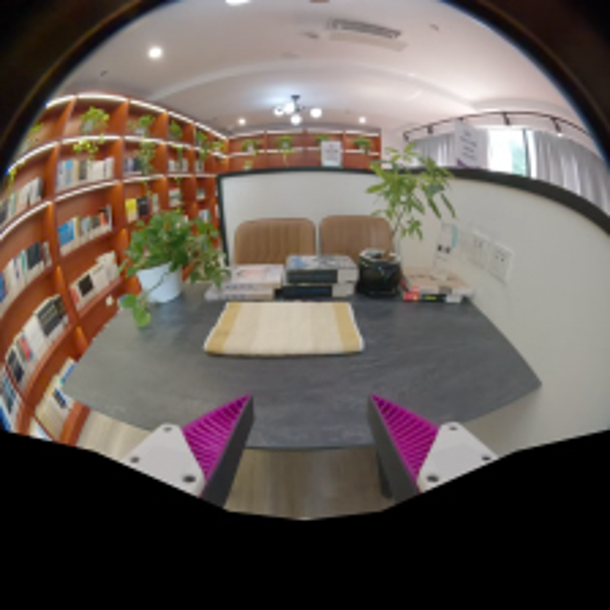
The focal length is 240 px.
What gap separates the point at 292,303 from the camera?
644 mm

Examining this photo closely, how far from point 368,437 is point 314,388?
0.134 m

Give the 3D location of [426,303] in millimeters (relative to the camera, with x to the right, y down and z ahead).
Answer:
(365, -2, 658)

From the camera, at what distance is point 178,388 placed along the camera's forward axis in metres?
0.393

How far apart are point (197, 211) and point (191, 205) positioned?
0.516 feet

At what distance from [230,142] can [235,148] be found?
0.190 meters

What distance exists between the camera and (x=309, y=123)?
377.3 cm

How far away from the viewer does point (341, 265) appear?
2.275 feet

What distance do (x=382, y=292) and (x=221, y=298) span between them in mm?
482

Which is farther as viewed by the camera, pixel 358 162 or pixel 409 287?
pixel 358 162

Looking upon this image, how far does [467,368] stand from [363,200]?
149.0cm

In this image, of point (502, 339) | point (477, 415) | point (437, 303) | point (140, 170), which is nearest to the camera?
point (477, 415)

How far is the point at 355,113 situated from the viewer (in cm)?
300.6

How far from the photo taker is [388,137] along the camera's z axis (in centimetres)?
387.9

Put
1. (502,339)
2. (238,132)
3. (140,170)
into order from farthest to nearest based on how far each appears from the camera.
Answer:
(238,132)
(140,170)
(502,339)

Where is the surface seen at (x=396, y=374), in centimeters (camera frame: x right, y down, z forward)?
(17.5, 13.6, 42.4)

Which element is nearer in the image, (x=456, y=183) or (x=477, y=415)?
(x=477, y=415)

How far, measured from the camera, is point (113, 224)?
4.849 feet

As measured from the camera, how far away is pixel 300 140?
4.013m

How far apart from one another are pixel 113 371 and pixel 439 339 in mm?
792

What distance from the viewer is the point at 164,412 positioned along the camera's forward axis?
337 millimetres

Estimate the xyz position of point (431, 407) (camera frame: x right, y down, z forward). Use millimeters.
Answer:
(220, 180, 346)
